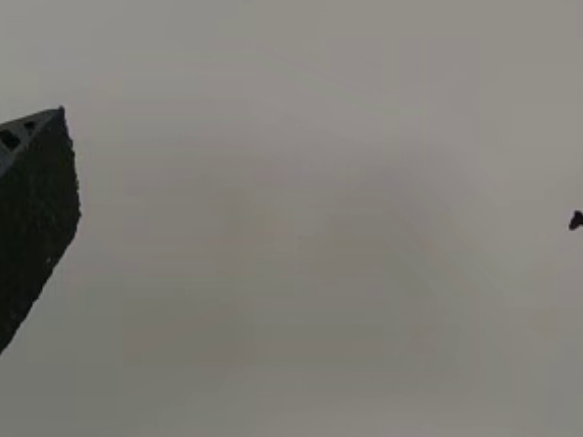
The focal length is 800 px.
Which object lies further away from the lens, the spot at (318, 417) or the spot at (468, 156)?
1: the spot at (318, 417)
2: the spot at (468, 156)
2: the spot at (468, 156)
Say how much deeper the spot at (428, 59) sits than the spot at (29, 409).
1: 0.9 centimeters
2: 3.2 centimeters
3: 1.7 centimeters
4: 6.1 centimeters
4: 6.1 centimeters
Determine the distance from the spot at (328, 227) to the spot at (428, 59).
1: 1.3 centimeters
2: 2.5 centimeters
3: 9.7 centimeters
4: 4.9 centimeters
3: 9.7 centimeters
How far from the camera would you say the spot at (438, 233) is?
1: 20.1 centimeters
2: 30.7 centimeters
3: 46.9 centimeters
2: 30.7 centimeters
